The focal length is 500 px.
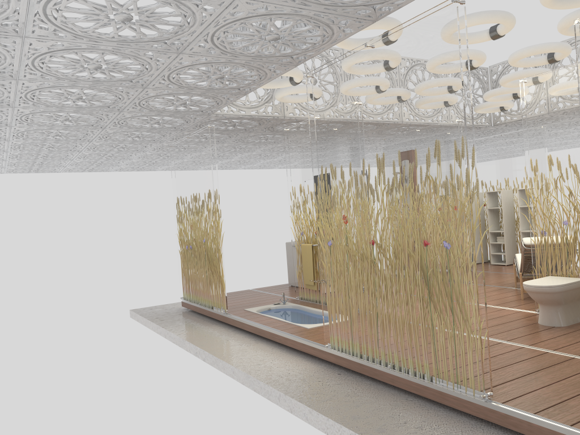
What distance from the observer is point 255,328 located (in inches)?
240

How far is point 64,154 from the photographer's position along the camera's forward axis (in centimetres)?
982

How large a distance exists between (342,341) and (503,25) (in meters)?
3.53

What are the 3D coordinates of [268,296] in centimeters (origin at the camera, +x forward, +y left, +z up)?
(813, 34, -128)

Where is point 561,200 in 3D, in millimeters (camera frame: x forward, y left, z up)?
(5258, -2843, 181)

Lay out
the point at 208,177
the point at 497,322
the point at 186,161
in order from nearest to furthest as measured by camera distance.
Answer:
the point at 497,322 < the point at 208,177 < the point at 186,161

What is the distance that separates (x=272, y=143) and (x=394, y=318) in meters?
6.99

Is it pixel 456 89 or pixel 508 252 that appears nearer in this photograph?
pixel 456 89

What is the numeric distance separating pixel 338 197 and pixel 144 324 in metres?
4.84

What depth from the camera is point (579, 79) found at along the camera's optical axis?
3.80 metres

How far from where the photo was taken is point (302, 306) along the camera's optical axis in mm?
7018

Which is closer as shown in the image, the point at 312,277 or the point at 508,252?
the point at 312,277

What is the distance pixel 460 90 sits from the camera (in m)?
3.22

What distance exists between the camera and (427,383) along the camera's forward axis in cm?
366

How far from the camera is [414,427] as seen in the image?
10.9ft

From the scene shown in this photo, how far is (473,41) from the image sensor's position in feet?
17.7

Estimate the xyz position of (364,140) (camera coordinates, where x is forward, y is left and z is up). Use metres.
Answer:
(4.07, -0.60, 0.62)

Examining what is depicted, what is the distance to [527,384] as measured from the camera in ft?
11.4

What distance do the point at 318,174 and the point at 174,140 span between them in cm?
510

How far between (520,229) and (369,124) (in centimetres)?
667

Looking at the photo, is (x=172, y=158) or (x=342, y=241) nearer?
(x=342, y=241)

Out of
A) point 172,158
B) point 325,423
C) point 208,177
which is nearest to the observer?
point 325,423

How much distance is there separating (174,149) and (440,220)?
5.73 m
